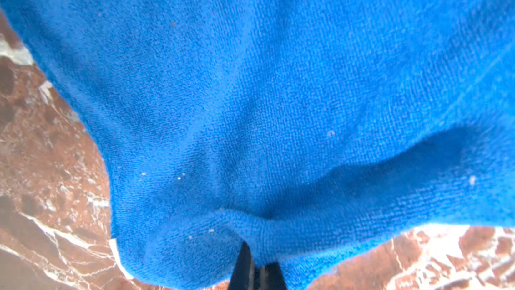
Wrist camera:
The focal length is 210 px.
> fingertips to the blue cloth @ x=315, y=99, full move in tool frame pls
Right by 2.5 cm, up by 5.9 cm, forward by 2.3 cm.
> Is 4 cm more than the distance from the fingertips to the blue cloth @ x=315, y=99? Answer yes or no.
No.
